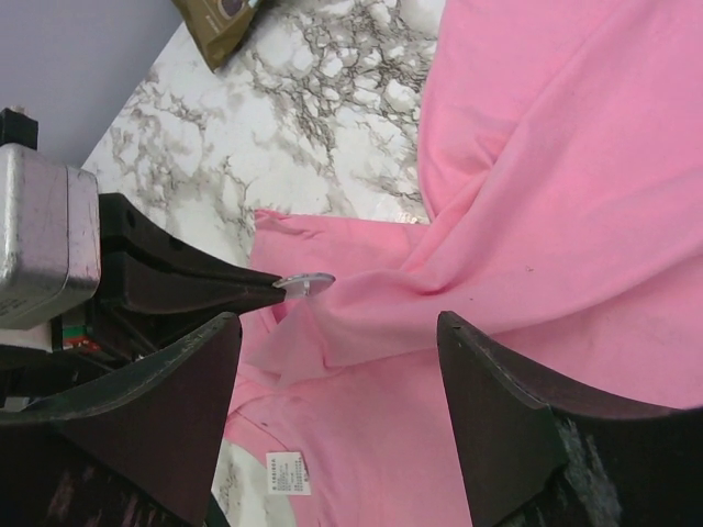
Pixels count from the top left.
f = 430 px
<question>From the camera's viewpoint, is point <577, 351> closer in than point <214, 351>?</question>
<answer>no</answer>
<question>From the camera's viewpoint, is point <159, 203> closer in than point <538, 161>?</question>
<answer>no</answer>
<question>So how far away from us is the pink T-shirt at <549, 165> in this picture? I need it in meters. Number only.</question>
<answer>0.301</answer>
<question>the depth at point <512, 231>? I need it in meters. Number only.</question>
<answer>0.302</answer>
